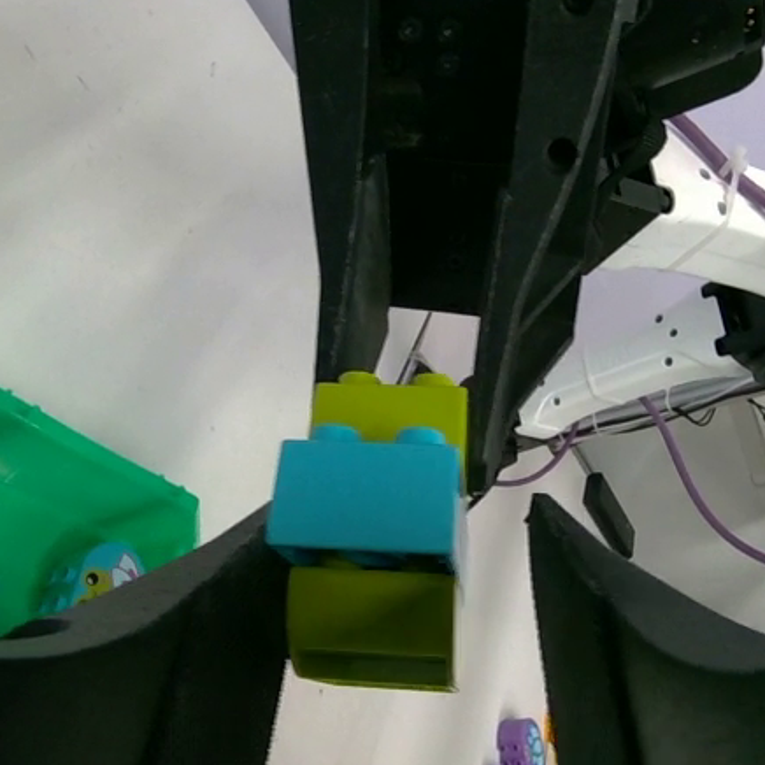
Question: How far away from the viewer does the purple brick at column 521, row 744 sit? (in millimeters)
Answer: 726 mm.

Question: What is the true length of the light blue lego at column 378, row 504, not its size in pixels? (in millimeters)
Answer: 32 mm.

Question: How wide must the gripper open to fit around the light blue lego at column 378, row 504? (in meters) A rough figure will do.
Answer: 0.02 m.

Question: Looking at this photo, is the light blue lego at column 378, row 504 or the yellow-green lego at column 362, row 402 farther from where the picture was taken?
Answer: The yellow-green lego.

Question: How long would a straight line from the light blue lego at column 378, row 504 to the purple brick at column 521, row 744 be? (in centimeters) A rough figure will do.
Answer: 70 cm.

